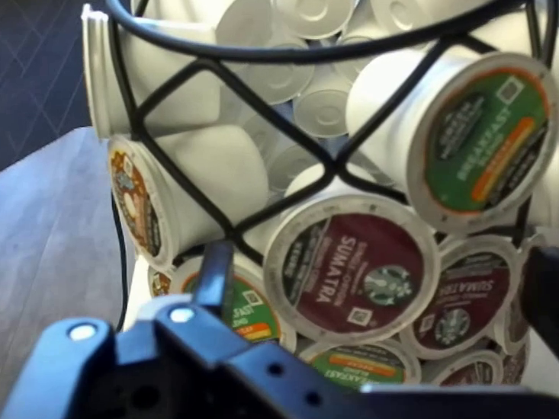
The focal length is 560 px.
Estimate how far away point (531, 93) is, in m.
0.15
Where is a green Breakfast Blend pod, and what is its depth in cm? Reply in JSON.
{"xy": [483, 143], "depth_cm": 14.9}
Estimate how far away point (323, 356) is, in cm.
19.7
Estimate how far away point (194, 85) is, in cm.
18.9
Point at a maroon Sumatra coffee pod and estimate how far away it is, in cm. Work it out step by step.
Location: (353, 273)
Endpoints: (264, 267), (440, 267)
Apparent span = 440 - 264 = 176 px
Actual span ~ 5.1 cm
Depth = focal length * actual span / apparent span = 560 * 5.1 / 176 = 16.2 cm
